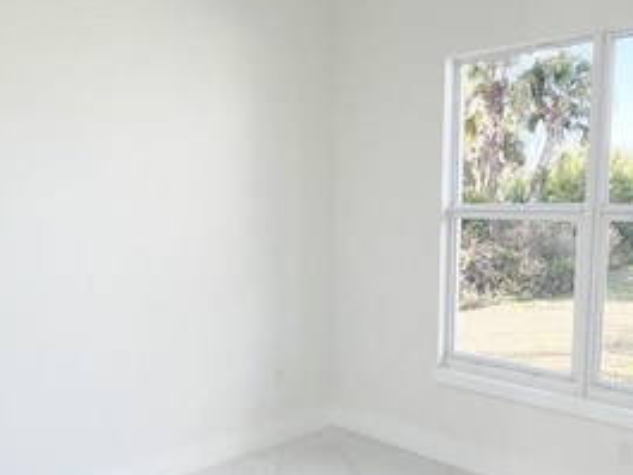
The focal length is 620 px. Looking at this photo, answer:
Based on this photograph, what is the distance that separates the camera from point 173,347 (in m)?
3.22

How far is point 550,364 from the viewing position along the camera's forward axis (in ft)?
9.42

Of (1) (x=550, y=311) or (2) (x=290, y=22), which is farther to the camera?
(2) (x=290, y=22)

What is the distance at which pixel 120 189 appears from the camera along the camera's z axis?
304 cm

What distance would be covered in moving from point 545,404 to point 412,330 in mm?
883

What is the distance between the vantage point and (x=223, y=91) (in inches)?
132

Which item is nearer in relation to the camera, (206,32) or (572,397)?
(572,397)

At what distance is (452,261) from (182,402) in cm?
155

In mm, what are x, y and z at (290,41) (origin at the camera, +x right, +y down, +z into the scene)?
(-100, -1062, 3590)

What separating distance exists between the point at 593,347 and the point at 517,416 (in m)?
0.51

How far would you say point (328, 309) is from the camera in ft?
12.5

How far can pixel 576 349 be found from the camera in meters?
2.69

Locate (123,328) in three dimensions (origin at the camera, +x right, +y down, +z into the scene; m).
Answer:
(-0.84, 0.43, 3.07)

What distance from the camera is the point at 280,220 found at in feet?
11.8

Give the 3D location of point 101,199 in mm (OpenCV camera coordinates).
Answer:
(-896, -152, 2992)

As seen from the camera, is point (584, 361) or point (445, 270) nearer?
point (584, 361)

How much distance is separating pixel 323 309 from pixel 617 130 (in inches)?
78.1

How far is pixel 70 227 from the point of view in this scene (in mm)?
2913

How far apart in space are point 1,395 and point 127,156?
44.0 inches

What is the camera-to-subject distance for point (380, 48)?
11.5 ft

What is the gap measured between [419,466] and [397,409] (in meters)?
0.39
